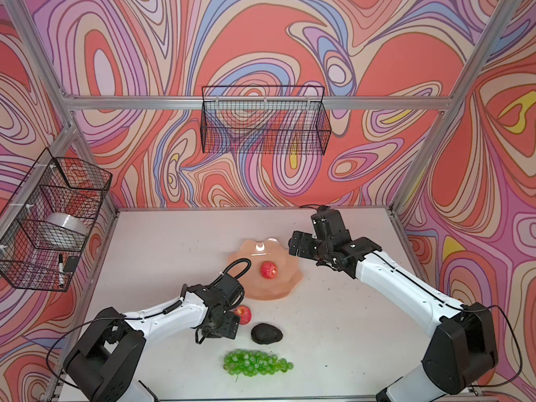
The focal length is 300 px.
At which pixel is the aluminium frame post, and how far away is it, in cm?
(466, 80), 86.4 cm
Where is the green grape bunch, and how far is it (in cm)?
(240, 362), 79.6 cm
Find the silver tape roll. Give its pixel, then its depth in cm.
(75, 223), 75.0 cm
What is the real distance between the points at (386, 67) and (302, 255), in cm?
61.6
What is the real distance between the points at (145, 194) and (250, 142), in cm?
48.3
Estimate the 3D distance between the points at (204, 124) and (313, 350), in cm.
77.2
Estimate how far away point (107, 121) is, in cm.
97.7
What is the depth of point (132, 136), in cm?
102.6
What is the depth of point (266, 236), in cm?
107.4
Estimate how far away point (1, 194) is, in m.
0.68
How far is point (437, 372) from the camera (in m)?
0.47
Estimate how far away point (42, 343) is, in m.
0.82
